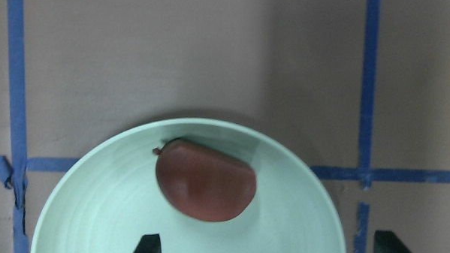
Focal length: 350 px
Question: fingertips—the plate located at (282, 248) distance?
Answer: 95 millimeters

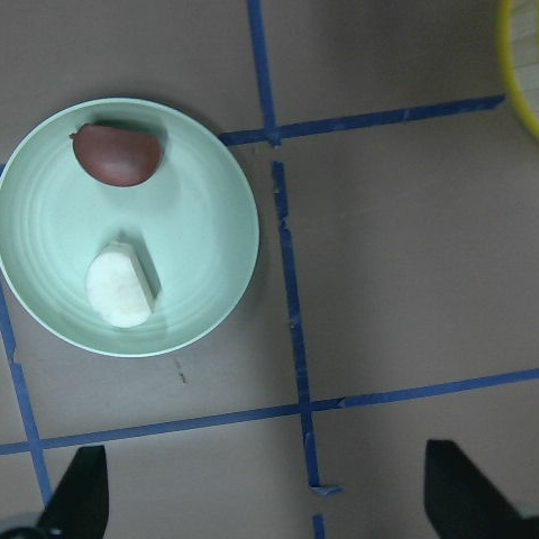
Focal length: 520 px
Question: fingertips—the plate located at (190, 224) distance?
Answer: 275 millimeters

